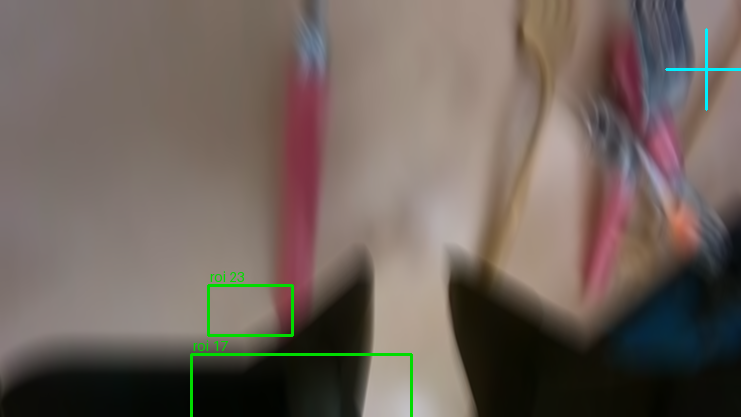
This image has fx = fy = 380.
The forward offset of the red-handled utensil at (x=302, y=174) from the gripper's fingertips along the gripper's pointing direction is 2.0 cm.
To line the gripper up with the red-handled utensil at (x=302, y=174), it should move 3.3 cm left and 2.6 cm up.
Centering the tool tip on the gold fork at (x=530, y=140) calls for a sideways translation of 5.8 cm right.
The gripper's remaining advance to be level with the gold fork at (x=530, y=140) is 6.6 cm.
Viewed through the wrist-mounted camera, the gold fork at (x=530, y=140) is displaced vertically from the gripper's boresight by 2.9 cm up.
